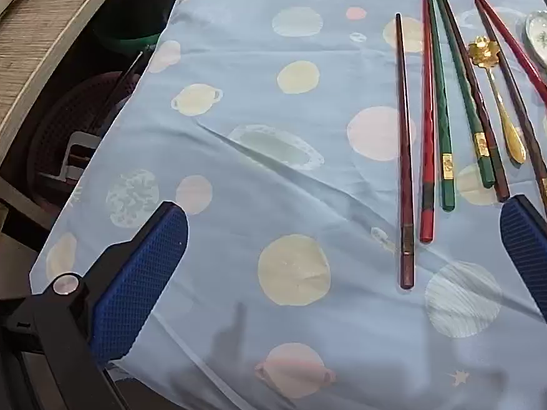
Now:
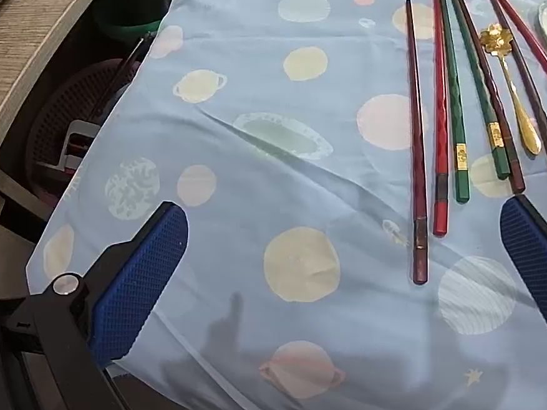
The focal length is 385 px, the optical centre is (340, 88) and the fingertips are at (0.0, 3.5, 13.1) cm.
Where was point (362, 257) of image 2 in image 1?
[352, 262]
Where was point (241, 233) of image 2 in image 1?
[236, 240]
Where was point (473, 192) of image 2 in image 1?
[458, 200]
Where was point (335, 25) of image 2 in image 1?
[327, 39]
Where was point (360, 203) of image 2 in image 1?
[350, 212]
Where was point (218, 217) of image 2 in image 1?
[215, 225]
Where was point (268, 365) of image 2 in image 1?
[262, 365]
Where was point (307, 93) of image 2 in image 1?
[299, 105]
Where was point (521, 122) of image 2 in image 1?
[507, 132]
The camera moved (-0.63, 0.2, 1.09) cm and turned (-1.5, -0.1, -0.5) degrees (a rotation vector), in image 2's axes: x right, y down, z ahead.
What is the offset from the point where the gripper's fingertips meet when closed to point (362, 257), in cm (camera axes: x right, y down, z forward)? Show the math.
In image 1: (352, 262)
Lens distortion: too large to triangulate
Estimated depth: about 20.6 cm
Right of the camera: about 1.3 cm
Down from the camera: about 9.7 cm
Offset = (right, down, depth) - fingertips = (1.3, 9.7, 20.6) - (0.0, 3.5, 13.1) = (1.3, 6.2, 7.5) cm
Would closing now pinch that exact spot? no
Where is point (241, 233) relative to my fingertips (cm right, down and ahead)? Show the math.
In image 1: (236, 240)
Lens distortion: too large to triangulate
Estimated depth: about 21.9 cm
Right of the camera: about -6.1 cm
Down from the camera: about 8.9 cm
Offset = (right, down, depth) - fingertips = (-6.1, 8.9, 21.9) - (0.0, 3.5, 13.1) = (-6.1, 5.4, 8.8) cm
Would closing now pinch that exact spot? no
